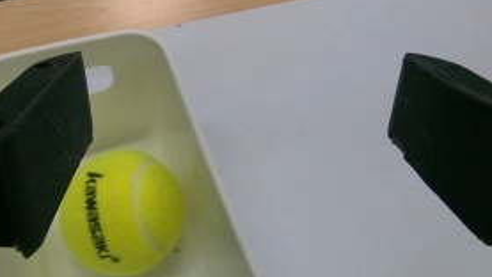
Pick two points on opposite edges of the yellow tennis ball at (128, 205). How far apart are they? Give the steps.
Actual size ≈ 6.4 cm
Edges: (96, 271), (152, 158)
Apparent size = √((152 - 96)² + (271 - 158)²) = 126 px
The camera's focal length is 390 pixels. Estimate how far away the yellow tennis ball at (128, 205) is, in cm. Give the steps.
Distance = focal length · actual size / apparent size = 390 · 6.4 / 126 = 19.8 cm
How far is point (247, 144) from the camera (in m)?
0.286
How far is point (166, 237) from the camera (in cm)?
20.1
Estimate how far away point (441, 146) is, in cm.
8.5
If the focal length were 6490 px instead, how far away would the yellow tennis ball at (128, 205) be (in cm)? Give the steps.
Distance = focal length · actual size / apparent size = 6490 · 6.4 / 126 = 329.7 cm
